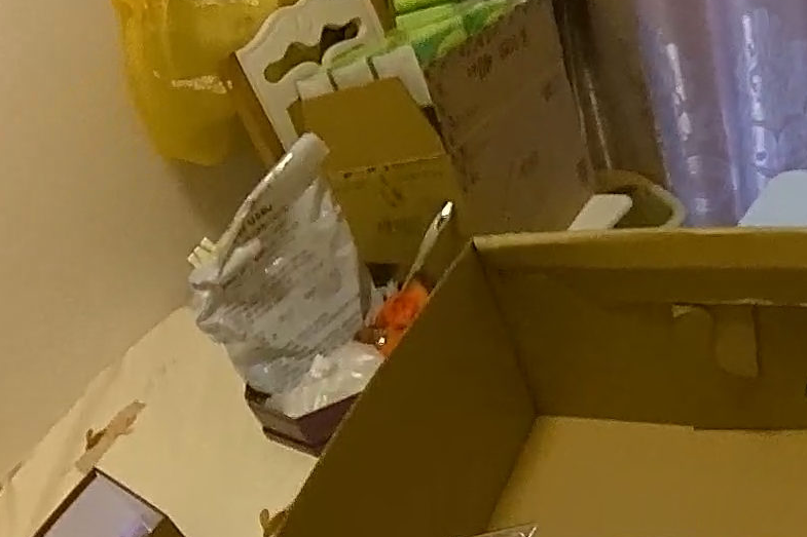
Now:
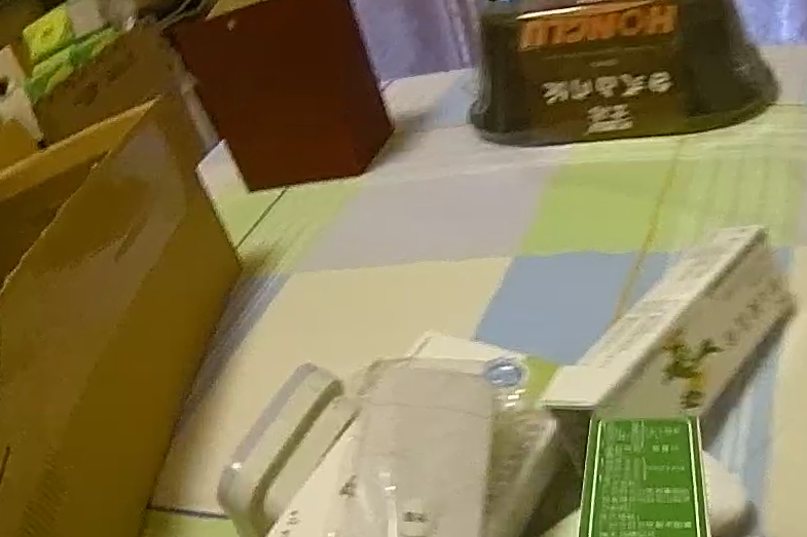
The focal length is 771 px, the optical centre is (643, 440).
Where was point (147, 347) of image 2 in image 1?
out of view
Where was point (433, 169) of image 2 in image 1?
out of view
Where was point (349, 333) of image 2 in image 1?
out of view
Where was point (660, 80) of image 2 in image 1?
out of view
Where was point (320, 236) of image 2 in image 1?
out of view
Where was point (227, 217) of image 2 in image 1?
out of view
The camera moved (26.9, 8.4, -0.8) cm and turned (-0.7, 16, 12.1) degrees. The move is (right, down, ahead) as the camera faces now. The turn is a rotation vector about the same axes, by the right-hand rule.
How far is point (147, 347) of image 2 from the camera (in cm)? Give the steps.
Match in image 1: out of view, so can't triangulate
Depth by eye ≈ 32.6 cm
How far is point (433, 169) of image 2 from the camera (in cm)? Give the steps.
Match in image 1: out of view, so can't triangulate
Depth by eye ≈ 47.8 cm
